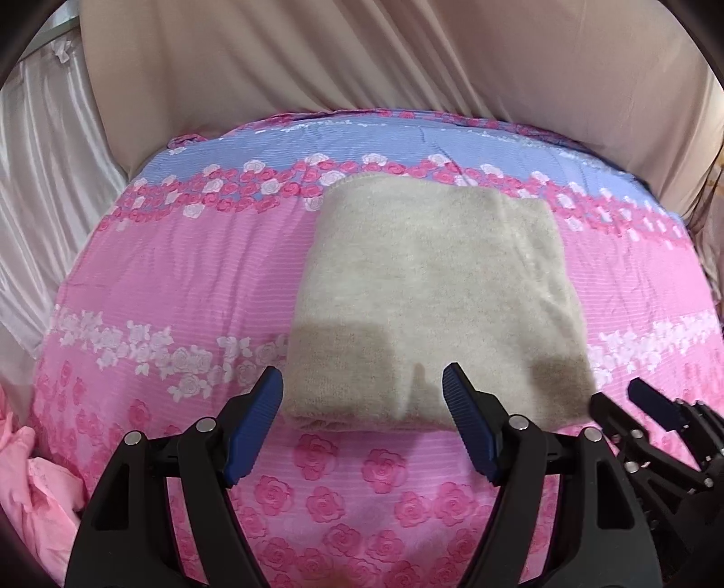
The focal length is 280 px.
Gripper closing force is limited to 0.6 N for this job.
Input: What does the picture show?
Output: A folded beige cloth item lies on a floral sheet in front of black gripper fingers.
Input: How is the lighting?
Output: The scene is well lit, with soft gripper shadows falling on the beige cloth.
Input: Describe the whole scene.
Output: A folded beige cloth item lies on a bed covered with a pink and blue floral sheet. Black gripper fingers reach in from the bottom of the view, with more black gripper parts at the lower right. Tan fabric hangs behind the bed, and shiny whitish fabric hangs on the left.
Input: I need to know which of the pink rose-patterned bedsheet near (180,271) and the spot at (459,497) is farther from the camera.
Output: The pink rose-patterned bedsheet near (180,271)
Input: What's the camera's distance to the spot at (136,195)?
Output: 366 mm
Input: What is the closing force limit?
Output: 0.6 N
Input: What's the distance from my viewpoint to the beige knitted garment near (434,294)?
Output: 210 mm
